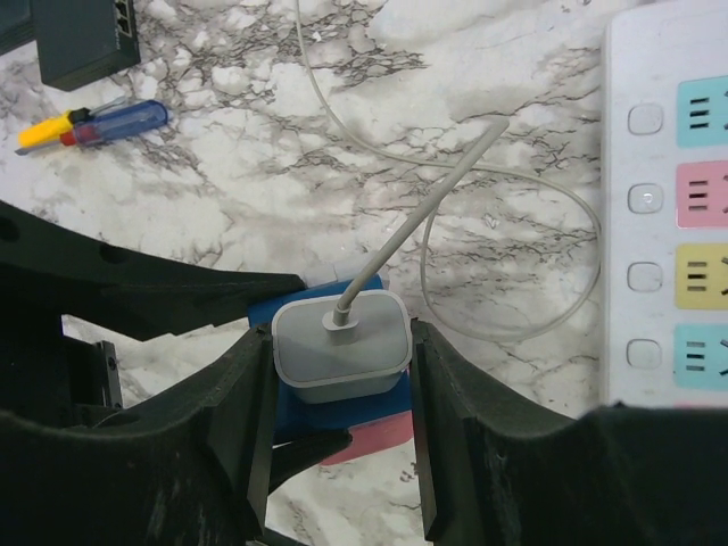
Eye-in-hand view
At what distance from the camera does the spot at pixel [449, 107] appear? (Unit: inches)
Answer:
11.9 inches
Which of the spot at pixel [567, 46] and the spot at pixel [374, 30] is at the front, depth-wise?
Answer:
the spot at pixel [567, 46]
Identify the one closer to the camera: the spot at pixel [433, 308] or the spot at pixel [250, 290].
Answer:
the spot at pixel [250, 290]
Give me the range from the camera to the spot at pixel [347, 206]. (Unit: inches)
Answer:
13.1 inches
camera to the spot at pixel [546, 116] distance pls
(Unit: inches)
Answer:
11.0 inches
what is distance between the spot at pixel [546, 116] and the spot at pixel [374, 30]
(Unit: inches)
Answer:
5.4 inches
